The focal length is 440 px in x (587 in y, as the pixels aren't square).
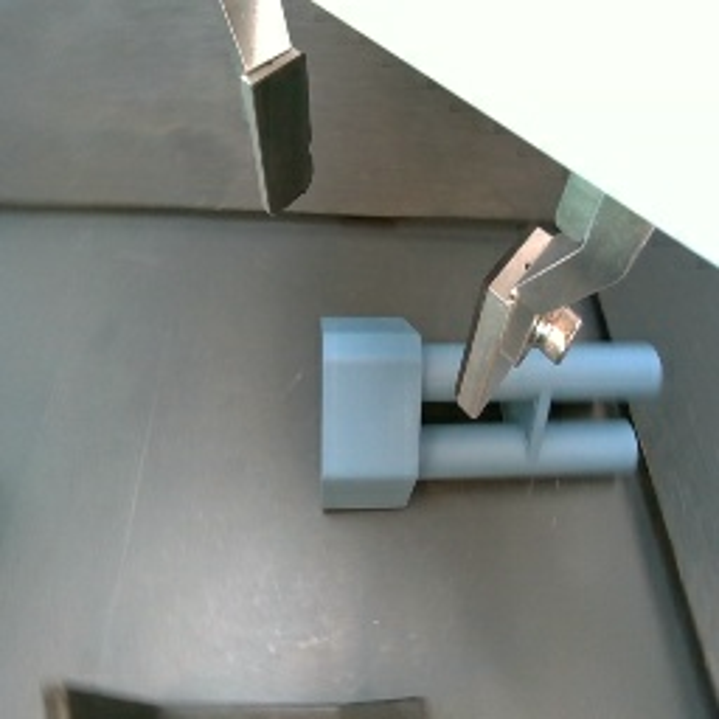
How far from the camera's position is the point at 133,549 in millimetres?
200

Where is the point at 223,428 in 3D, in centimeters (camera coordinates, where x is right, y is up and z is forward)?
(-6.6, -2.7, 22.6)

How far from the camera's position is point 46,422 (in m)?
0.226

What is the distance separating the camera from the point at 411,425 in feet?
0.592

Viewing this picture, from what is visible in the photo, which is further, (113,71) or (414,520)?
(113,71)

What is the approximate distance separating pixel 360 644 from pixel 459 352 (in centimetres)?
10.2

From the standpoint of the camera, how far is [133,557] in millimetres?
199

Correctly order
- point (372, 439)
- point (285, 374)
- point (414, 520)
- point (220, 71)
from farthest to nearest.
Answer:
point (220, 71), point (285, 374), point (414, 520), point (372, 439)

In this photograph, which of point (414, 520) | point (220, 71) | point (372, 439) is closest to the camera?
point (372, 439)

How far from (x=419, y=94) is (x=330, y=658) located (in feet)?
0.771

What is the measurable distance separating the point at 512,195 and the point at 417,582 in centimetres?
18.8

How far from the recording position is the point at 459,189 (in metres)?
0.276

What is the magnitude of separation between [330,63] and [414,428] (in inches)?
7.03

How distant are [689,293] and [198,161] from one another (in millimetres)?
282

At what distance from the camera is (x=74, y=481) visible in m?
0.213

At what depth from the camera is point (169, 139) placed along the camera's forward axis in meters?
0.273

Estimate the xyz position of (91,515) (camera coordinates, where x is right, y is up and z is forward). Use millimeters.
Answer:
(-124, -56, 206)

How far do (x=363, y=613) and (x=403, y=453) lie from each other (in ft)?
0.187

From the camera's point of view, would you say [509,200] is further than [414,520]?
Yes

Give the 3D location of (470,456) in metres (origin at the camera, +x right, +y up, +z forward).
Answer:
(0.054, -0.033, 0.199)

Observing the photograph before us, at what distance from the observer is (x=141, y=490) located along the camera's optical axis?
21.2cm

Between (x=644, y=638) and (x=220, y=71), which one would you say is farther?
(x=220, y=71)

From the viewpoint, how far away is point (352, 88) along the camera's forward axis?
0.264m
